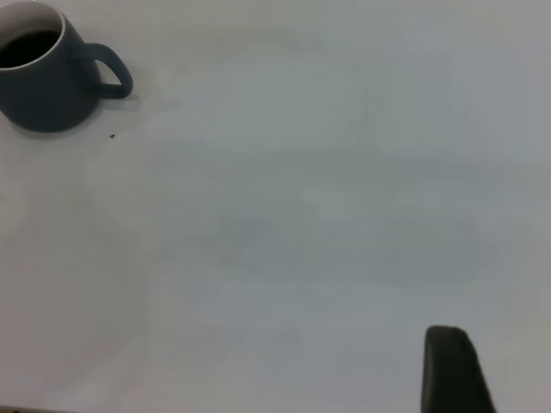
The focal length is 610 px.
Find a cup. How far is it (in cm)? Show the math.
Location: (42, 79)
Edges: (66, 17), (66, 130)
Apparent span = 130 - 17 = 113 px
Real span ≈ 10.2 cm
Distance = focal length × real span / apparent span = 610 × 10.2 / 113 = 55.1 cm
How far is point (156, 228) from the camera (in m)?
0.523
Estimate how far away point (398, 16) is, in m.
0.651
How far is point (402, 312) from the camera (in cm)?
48.7
